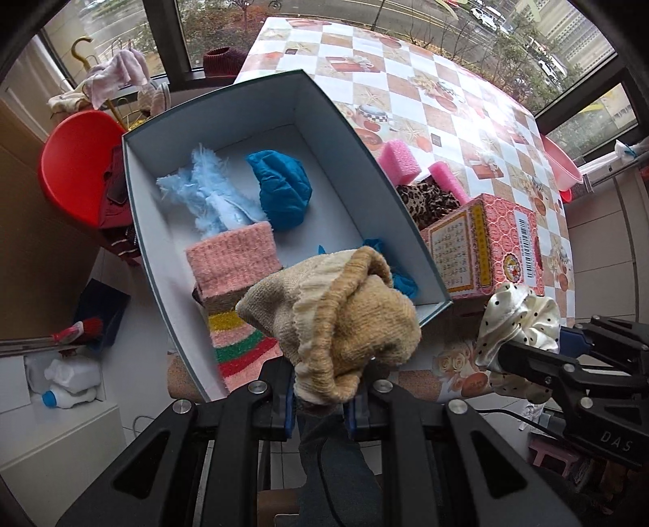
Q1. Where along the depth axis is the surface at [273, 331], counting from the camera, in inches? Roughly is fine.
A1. 4 in.

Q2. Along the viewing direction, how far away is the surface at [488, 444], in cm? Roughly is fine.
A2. Approximately 5 cm.

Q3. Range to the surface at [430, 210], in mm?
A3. Its depth is about 271 mm.

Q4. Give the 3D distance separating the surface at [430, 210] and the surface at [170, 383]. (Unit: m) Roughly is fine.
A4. roughly 0.36 m

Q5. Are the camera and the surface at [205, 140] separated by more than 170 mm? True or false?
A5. true

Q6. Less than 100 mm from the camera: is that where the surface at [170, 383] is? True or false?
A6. false

